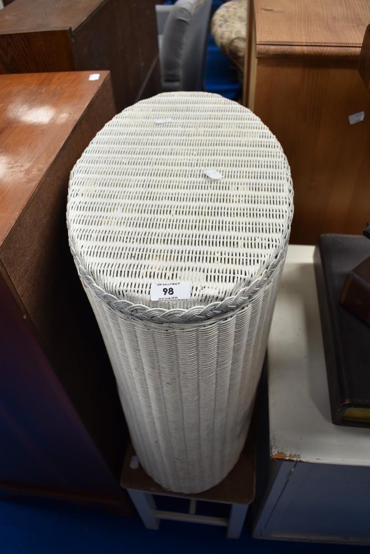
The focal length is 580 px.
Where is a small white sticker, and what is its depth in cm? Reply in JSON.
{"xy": [170, 291], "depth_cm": 89.4}
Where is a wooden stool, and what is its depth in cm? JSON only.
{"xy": [217, 494], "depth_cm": 141.5}
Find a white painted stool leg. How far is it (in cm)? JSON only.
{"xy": [145, 507], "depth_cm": 154.1}
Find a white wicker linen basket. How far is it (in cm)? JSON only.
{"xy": [197, 247], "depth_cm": 94.9}
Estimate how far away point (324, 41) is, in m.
1.202
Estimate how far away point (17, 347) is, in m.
1.050
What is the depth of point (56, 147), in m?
1.109
